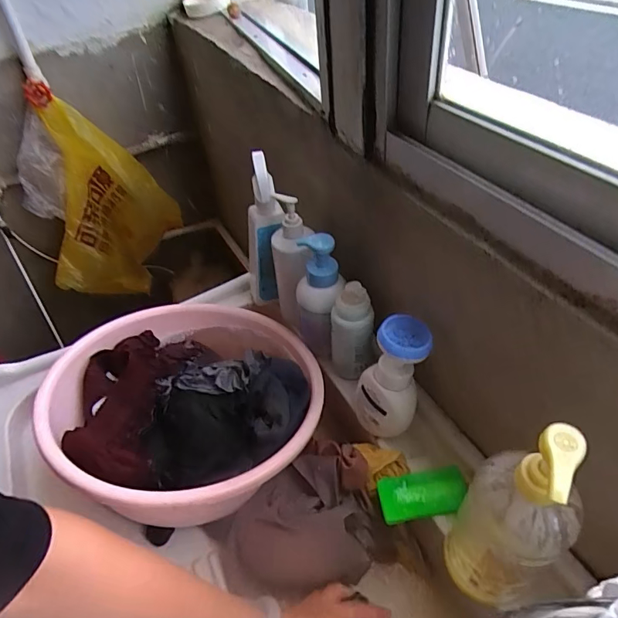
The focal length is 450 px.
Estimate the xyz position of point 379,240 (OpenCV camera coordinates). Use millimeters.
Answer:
(91, -88, 583)

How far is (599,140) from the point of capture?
0.569m

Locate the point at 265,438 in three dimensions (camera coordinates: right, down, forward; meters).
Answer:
(-0.055, 0.162, 0.564)

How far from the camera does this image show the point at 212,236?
148.3 cm

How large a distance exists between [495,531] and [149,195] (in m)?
1.212

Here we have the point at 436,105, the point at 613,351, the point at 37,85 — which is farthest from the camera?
the point at 37,85

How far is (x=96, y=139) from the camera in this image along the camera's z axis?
1.201 meters

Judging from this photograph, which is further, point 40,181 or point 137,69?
point 137,69

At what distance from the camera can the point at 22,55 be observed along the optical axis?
3.599 ft

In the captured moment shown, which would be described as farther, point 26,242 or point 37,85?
point 26,242

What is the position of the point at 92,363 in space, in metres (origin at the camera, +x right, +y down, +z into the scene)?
(-0.320, 0.080, 0.666)

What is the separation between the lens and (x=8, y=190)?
1218 millimetres

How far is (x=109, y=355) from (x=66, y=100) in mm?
862

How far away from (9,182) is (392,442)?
1207 mm

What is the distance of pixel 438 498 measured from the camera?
21.09 inches

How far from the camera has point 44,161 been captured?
3.765 feet

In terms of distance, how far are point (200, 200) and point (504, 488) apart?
1.354 metres

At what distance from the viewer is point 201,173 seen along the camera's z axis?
56.83 inches

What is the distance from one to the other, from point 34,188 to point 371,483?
1.137 m

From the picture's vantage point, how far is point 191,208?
153.8 centimetres

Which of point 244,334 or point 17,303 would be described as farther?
point 17,303

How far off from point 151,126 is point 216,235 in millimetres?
375

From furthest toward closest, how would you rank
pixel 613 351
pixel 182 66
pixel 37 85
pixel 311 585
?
pixel 182 66, pixel 37 85, pixel 311 585, pixel 613 351
